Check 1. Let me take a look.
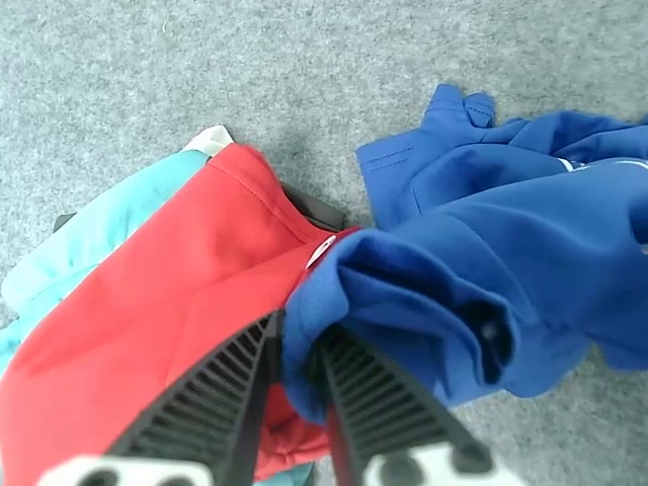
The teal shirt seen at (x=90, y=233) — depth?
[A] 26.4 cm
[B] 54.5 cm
A
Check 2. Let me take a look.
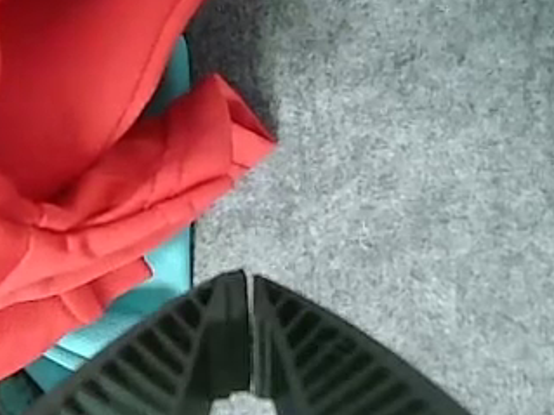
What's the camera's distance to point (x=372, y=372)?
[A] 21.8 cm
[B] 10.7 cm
B
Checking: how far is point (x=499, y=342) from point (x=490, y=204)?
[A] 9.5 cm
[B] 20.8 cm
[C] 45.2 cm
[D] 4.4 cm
D
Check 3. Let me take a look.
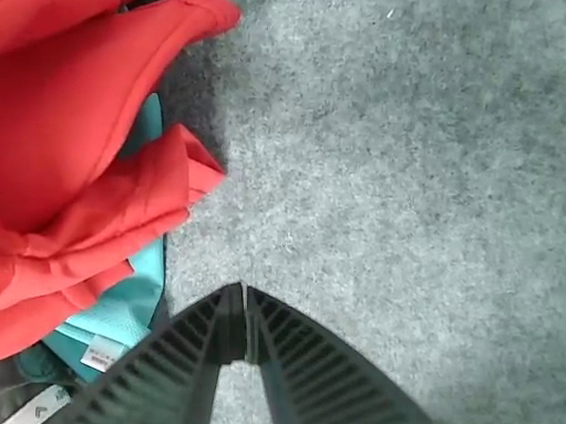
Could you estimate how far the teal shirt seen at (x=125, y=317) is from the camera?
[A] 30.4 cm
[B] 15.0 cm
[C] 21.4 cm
C
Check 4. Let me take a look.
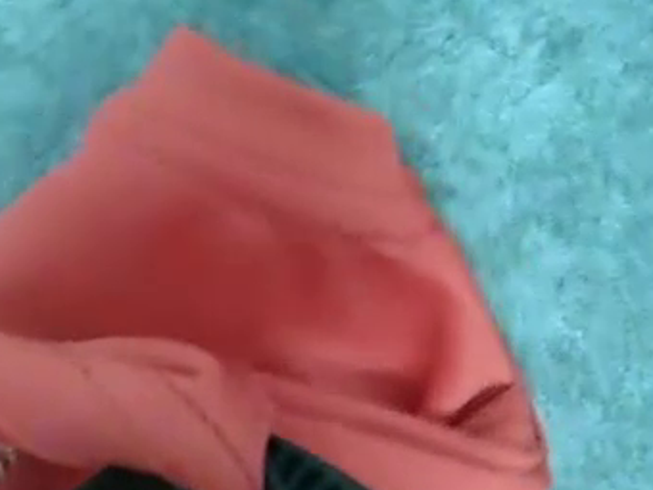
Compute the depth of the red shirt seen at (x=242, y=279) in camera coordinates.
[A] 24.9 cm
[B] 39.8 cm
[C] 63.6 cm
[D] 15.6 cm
D
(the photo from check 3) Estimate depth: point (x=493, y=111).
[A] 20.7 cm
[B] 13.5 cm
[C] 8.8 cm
A
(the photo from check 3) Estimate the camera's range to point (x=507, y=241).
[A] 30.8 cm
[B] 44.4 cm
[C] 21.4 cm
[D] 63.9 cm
C
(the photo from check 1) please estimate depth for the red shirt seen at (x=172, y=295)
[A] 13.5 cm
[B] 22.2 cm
B
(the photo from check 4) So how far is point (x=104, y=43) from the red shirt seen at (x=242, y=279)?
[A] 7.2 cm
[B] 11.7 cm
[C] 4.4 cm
A
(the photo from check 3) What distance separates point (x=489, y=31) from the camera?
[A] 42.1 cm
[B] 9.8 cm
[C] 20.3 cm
C
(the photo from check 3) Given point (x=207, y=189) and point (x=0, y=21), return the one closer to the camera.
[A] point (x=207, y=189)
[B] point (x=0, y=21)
B
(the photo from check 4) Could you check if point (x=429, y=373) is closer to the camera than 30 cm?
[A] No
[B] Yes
B
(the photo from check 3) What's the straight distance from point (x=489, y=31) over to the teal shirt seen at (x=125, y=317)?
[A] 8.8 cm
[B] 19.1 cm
B
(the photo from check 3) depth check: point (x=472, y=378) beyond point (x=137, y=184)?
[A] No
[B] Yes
B
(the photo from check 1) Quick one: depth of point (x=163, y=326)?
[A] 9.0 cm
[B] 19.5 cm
B
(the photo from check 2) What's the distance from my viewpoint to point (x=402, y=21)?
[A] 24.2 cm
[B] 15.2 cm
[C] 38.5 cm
A
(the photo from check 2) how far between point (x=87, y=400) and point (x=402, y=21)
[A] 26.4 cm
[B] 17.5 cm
B
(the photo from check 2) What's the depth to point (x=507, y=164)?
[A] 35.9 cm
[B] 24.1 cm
B
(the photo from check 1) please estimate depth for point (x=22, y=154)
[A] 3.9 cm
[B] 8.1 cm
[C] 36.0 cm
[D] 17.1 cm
C
